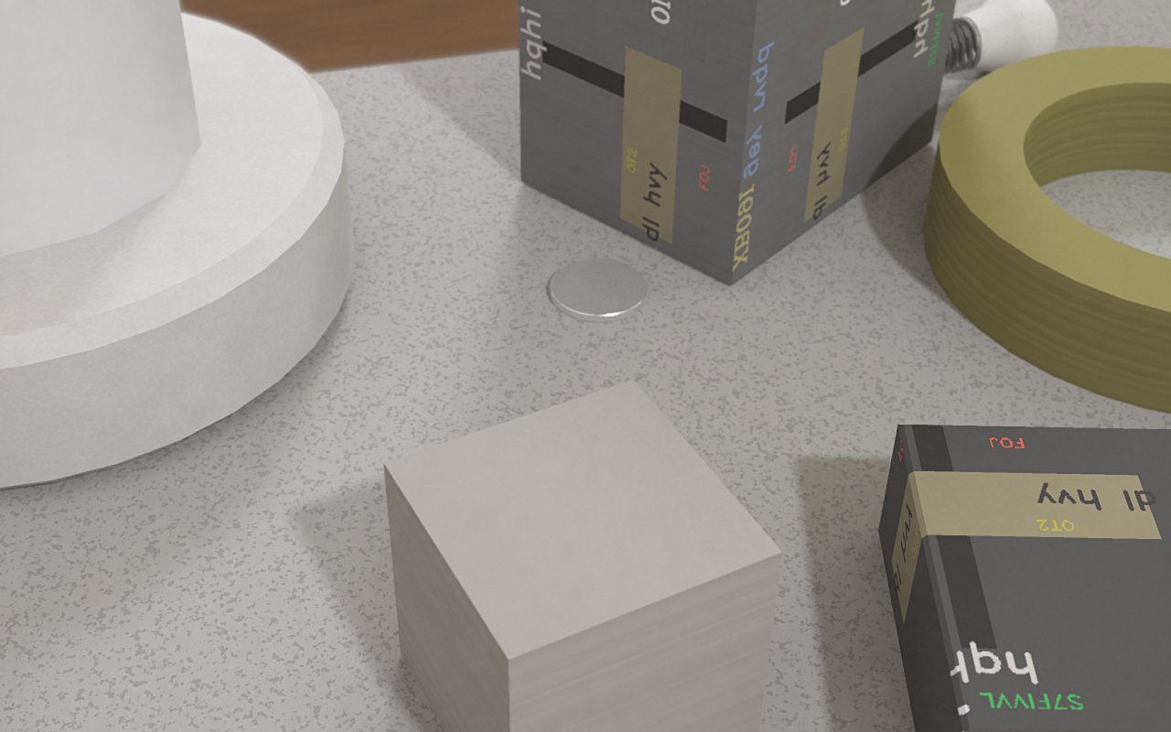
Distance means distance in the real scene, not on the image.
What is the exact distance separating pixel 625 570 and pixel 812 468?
0.090 metres

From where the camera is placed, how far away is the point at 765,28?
0.312 m

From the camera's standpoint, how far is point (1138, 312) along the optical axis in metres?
0.307

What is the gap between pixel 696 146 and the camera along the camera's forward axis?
1.099ft

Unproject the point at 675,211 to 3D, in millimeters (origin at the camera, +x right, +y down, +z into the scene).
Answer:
(20, -34, 349)

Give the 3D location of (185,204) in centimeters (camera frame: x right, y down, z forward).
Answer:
(-7.8, -3.1, 30.8)

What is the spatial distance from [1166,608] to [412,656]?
118 millimetres

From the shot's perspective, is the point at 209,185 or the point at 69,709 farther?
the point at 209,185

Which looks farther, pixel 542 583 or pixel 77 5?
pixel 77 5

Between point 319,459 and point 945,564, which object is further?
point 319,459

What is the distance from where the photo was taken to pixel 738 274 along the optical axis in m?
0.348

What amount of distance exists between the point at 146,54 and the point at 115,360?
58 mm

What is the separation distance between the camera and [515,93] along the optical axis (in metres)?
0.414

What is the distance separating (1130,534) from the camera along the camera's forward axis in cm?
25.3

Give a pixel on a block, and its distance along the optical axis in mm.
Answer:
[580, 576], 222 mm

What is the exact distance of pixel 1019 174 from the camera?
342mm

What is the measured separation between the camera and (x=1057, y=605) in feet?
0.790
